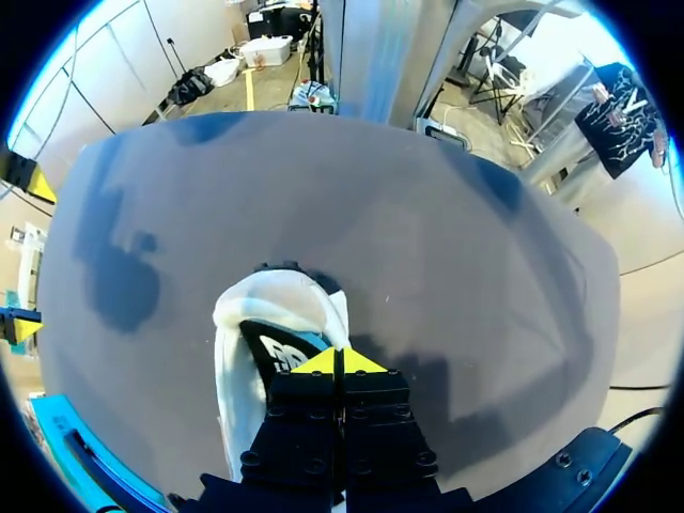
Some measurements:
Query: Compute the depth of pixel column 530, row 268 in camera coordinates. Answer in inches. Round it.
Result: 9 inches.
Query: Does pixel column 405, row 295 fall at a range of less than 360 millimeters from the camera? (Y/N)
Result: Y.
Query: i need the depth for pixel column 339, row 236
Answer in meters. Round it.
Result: It's about 0.22 meters away.
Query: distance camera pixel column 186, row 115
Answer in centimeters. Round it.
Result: Approximately 123 centimeters.
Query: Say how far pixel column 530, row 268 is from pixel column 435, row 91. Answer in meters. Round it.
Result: Best guess: 0.57 meters.
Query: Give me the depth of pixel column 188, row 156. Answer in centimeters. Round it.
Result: Its depth is about 24 centimeters.
